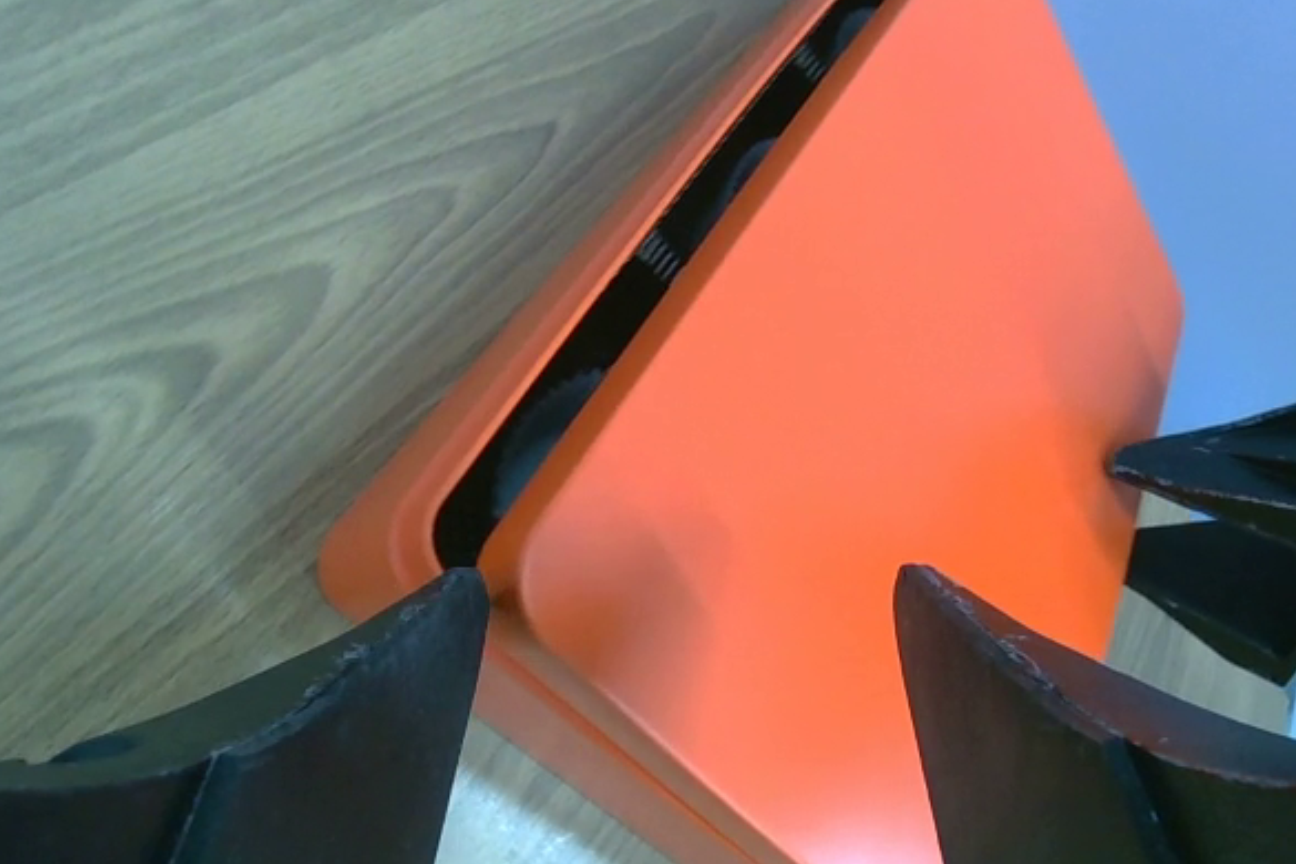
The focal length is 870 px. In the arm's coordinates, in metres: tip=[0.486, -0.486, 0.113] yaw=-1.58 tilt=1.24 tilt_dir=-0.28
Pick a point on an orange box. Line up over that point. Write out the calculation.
Orange box: at (893, 368)
Where the gripper would land: (623, 600)
Error right in the image ~ 0.083 m
Error up in the image ~ 0.069 m
Image right, in the arm's axes = (cos(yaw), sin(yaw)) = (cos(-1.58), sin(-1.58)) = (-0.009, -1.000)
Image up, in the arm's axes = (-sin(yaw), cos(yaw)) = (1.000, -0.009)
Move = error right * image right + error up * image up = 0.083 * (-0.009, -1.000) + 0.069 * (1.000, -0.009) = (0.068, -0.084) m
New position = tip + move = (0.486, -0.486) + (0.068, -0.084) = (0.554, -0.570) m
Length of the move = sqrt(0.068**2 + (-0.084)**2) = 0.108 m
Lined up before the move (within 0.02 m)? 0.108 >= 0.02, so no
